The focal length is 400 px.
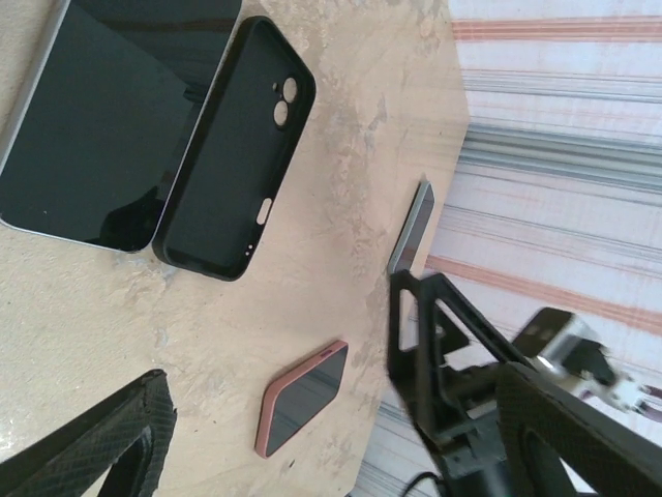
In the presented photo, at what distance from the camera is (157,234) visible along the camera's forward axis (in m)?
0.210

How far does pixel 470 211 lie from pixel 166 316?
2.239ft

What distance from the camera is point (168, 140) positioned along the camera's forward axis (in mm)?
194

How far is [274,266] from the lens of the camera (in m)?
0.314

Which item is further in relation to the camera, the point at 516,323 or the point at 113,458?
the point at 516,323

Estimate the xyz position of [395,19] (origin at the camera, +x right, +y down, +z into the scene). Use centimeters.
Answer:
(6.7, -22.0, 38.9)

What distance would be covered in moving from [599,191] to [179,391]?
2.484ft

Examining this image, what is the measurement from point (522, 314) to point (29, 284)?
2.412 feet

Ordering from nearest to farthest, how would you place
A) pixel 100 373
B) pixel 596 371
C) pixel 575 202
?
pixel 100 373
pixel 596 371
pixel 575 202

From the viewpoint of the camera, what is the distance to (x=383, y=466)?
751 mm

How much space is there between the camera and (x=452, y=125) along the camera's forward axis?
2.176ft

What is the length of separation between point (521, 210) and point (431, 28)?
0.414 meters

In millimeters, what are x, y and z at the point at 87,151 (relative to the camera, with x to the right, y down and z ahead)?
(-97, -38, 163)

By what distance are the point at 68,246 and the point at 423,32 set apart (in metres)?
0.435

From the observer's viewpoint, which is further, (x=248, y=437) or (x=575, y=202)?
(x=575, y=202)

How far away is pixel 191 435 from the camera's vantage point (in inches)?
10.92

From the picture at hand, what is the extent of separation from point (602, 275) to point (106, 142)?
0.765 meters

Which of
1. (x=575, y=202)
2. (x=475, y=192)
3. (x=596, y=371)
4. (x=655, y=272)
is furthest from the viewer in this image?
(x=475, y=192)

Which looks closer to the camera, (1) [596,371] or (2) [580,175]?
(1) [596,371]

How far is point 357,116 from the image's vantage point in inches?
14.61

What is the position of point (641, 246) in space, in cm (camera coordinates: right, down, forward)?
(52.6, 0.2, 66.6)

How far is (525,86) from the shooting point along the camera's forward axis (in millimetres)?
614

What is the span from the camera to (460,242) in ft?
2.579
